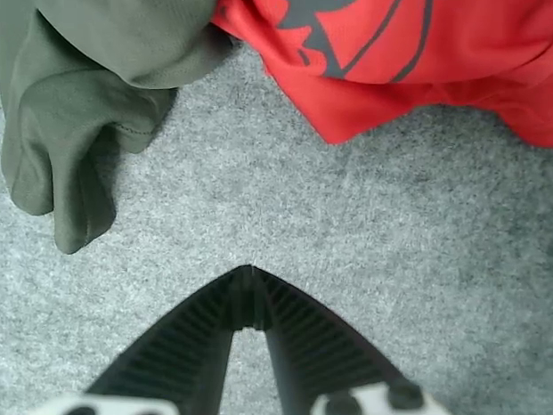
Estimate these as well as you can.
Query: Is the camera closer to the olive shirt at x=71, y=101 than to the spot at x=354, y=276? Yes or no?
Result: Yes
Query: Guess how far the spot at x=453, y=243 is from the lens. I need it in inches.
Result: 9.0 inches
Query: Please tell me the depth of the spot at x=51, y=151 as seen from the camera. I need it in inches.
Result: 7.2 inches
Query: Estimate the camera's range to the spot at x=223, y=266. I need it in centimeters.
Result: 23.8 centimeters
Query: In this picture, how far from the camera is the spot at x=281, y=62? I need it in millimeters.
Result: 167 millimeters
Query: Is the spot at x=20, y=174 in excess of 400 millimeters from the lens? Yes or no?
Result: No
